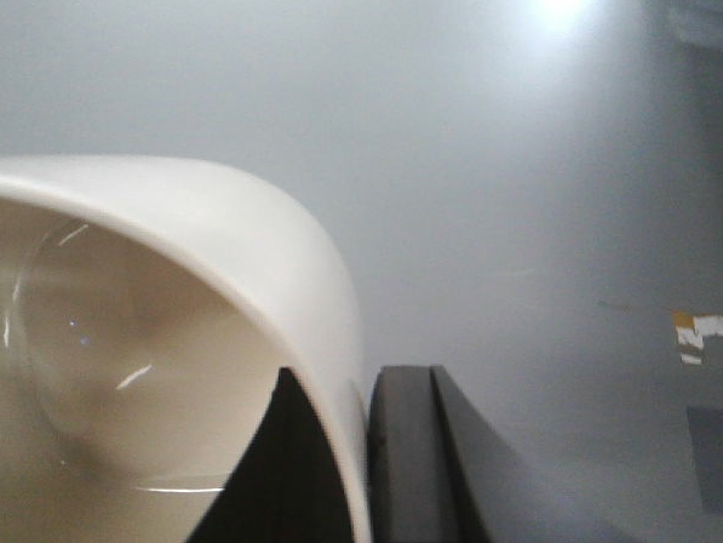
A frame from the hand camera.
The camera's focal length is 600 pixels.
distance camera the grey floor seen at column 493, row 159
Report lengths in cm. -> I'd estimate 139.5 centimeters.
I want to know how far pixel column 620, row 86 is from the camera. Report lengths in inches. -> 56.2 inches or so.
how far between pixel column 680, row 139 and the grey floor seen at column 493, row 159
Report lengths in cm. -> 45.7 centimeters or so.
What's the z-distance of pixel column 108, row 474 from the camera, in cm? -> I'd estimate 16.5 centimeters.
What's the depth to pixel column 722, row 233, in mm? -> Roughly 1309 millimeters.
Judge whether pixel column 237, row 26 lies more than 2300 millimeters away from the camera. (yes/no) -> No.
